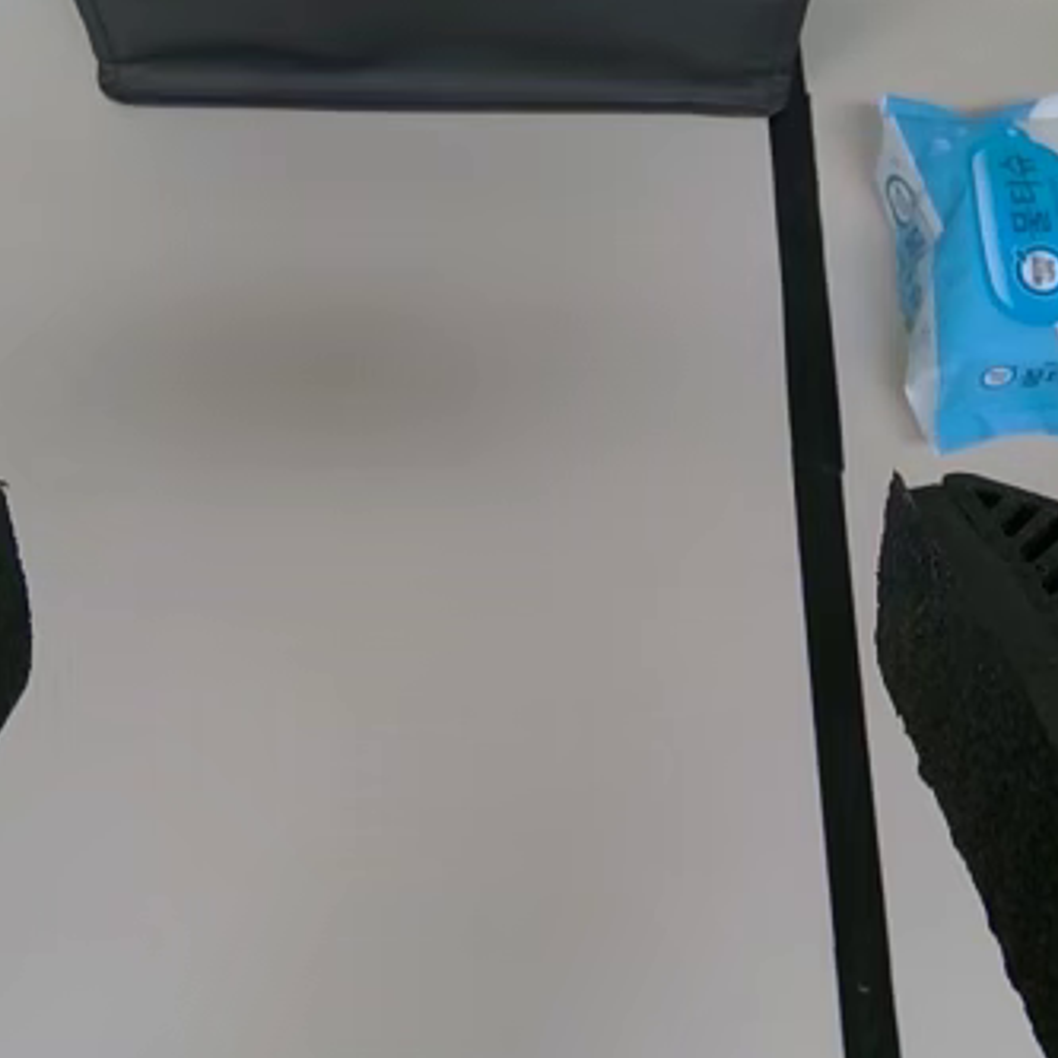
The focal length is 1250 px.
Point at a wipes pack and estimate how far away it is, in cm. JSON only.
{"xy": [1030, 341], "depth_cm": 43.9}
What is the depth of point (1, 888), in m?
0.407
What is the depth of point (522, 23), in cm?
50.1
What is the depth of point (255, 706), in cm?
43.3
